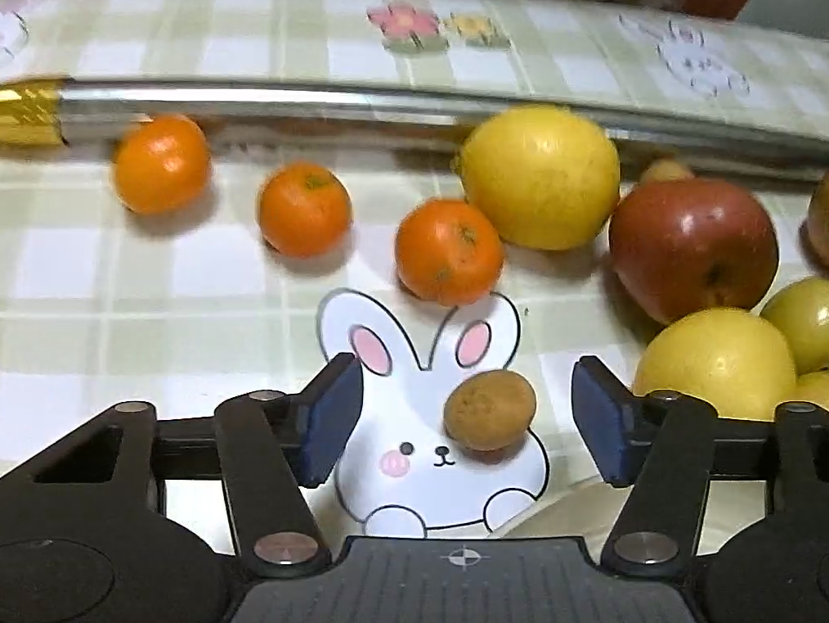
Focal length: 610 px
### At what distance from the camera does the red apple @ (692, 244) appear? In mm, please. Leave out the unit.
202

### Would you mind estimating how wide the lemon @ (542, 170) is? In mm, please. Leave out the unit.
59

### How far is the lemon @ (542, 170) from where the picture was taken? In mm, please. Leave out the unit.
215

